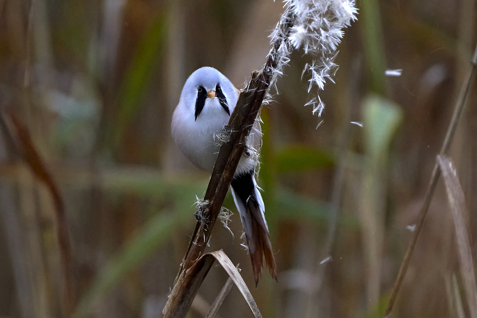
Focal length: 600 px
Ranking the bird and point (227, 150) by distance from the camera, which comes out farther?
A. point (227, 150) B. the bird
B.
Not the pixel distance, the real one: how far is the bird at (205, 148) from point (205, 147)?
2 millimeters.
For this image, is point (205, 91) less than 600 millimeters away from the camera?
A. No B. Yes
B.
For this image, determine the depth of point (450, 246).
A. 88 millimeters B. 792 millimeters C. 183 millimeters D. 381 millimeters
D.
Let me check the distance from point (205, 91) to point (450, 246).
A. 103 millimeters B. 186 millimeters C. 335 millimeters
B.
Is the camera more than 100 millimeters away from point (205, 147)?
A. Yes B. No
A.
